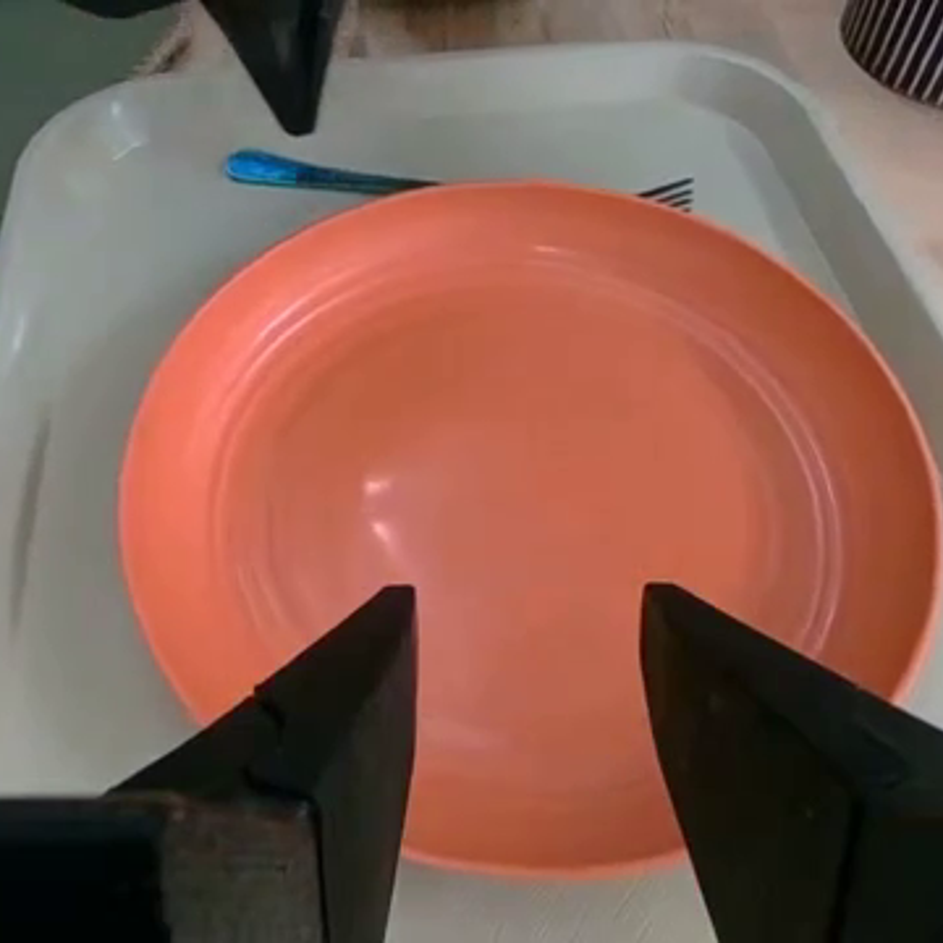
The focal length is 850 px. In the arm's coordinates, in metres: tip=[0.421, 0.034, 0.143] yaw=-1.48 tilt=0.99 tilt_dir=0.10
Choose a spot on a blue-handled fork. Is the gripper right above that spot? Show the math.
Blue-handled fork: at (260, 168)
Spot straight below the gripper: (504, 832)
Offset right in the picture ≈ -0.100 m
Offset up in the picture ≈ 0.278 m
Picture right, in the arm's axes = (cos(yaw), sin(yaw)) = (cos(-1.48), sin(-1.48)) = (0.091, -0.996)
Picture up, in the arm's axes = (-sin(yaw), cos(yaw)) = (0.996, 0.091)
Move = offset right × picture right + offset up × picture up = -0.100 × (0.091, -0.996) + 0.278 × (0.996, 0.091) = (0.268, 0.125) m
New position = tip + move = (0.421, 0.034) + (0.268, 0.125) = (0.689, 0.159) m
Distance to move = √(0.268² + 0.125²) = 0.296 m
Lined up (within 0.02 m)? 0.296 ≥ 0.02, so no
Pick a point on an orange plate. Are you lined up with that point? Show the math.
Orange plate: at (514, 402)
Spot straight below the gripper: (504, 832)
Offset right in the picture ≈ 0.007 m
Offset up in the picture ≈ 0.144 m
Picture right, in the arm's axes = (cos(yaw), sin(yaw)) = (cos(-1.48), sin(-1.48)) = (0.091, -0.996)
Picture up, in the arm's axes = (-sin(yaw), cos(yaw)) = (0.996, 0.091)
Move = offset right × picture right + offset up × picture up = 0.007 × (0.091, -0.996) + 0.144 × (0.996, 0.091) = (0.144, 0.006) m
New position = tip + move = (0.421, 0.034) + (0.144, 0.006) = (0.565, 0.040) m
Distance to move = √(0.144² + 0.006²) = 0.144 m
Lined up (within 0.02 m)? 0.144 ≥ 0.02, so no
